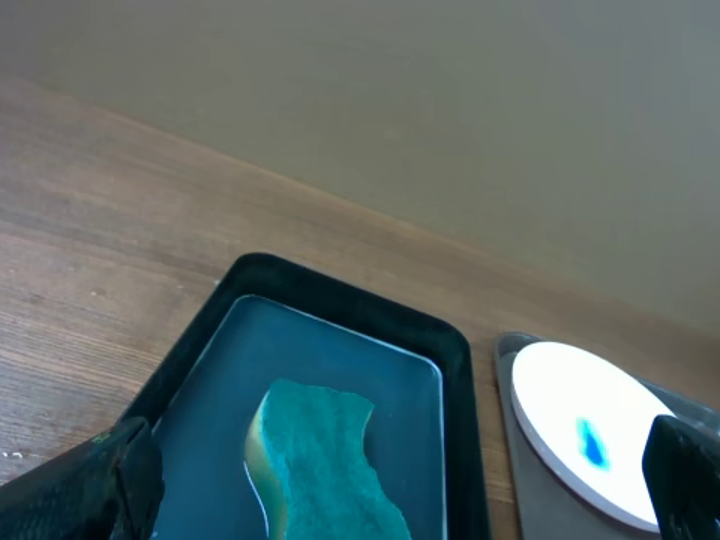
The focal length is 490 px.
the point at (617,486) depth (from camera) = 35.6 centimeters
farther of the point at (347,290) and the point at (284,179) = the point at (284,179)
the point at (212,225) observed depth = 46.2 centimeters
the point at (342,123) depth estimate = 56.6 centimeters
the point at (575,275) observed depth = 65.8 centimeters
